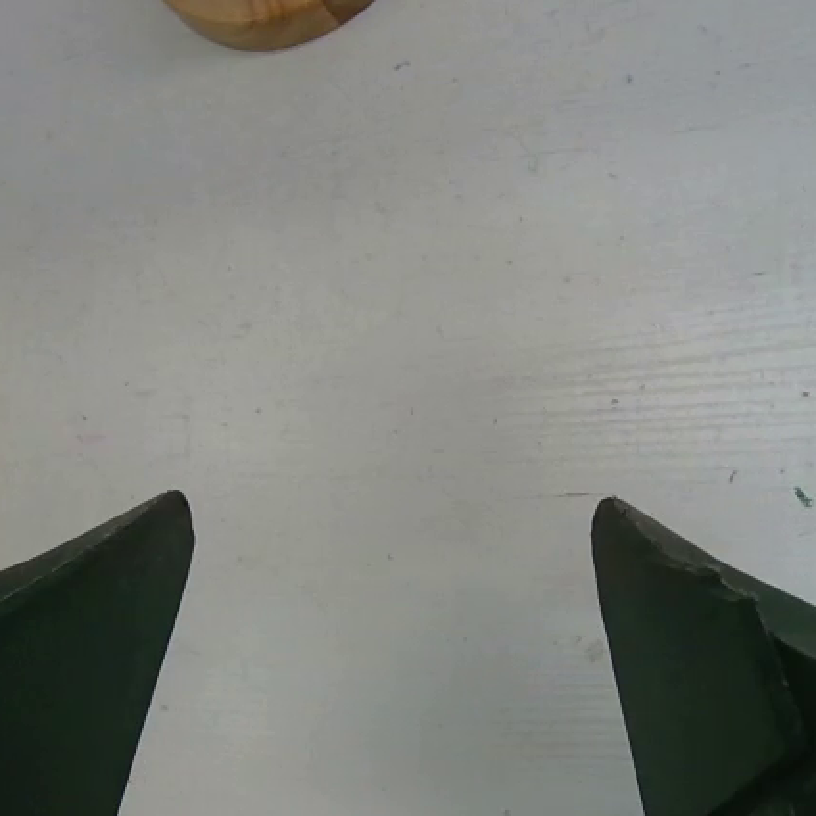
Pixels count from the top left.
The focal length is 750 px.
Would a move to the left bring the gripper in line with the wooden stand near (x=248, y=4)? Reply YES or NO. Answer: YES
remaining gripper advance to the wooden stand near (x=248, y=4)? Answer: 26.6cm or so.
